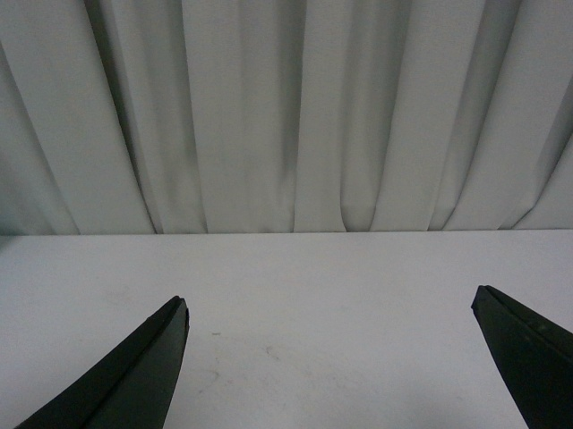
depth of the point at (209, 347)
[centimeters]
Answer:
The depth is 41.3 centimeters.
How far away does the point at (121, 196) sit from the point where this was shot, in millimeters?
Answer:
The camera is 560 millimeters from the point at (121, 196).
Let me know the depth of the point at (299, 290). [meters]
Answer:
The depth is 0.496 meters.
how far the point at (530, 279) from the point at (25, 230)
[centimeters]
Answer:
Just about 81.7 centimeters.
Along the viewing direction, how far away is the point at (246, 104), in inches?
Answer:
It's roughly 18.4 inches from the lens.
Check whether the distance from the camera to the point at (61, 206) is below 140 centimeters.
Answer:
yes
